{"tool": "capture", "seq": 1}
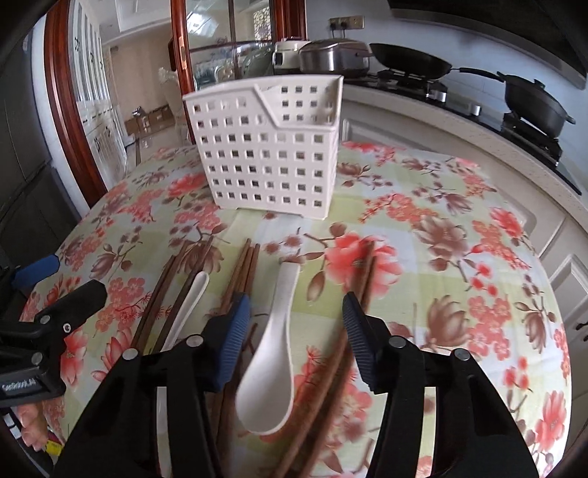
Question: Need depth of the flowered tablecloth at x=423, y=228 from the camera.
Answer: roughly 23.9 centimeters

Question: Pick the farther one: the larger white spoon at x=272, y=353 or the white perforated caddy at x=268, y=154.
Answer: the white perforated caddy

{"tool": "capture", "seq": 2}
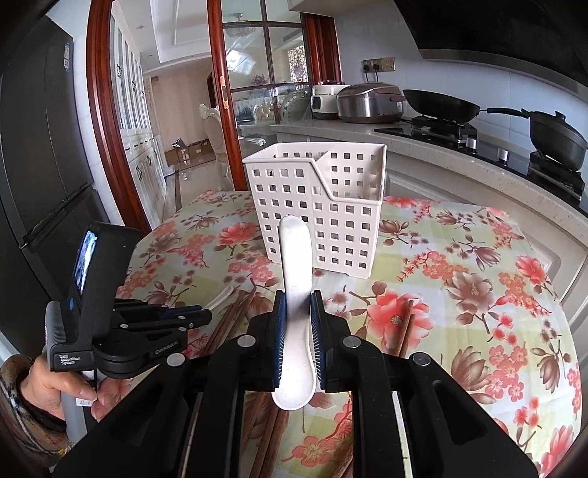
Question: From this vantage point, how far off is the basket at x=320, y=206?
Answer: roughly 23.9 centimeters

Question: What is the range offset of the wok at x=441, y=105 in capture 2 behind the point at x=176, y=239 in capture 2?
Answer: roughly 11.0 centimeters

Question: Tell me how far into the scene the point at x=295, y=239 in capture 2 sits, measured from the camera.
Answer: roughly 11.8 centimeters

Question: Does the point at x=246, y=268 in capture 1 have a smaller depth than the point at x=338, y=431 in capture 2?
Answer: no

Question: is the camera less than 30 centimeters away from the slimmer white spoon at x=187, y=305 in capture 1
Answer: yes

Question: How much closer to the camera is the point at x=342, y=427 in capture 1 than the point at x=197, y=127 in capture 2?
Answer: 475.0 centimeters

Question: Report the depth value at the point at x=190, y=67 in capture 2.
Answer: roughly 369.5 centimeters

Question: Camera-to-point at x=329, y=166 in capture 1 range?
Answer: roughly 20.3 centimeters

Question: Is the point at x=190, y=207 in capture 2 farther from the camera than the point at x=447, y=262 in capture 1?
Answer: yes

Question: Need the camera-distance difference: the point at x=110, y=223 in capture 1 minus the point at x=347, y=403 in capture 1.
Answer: roughly 15.9 centimeters

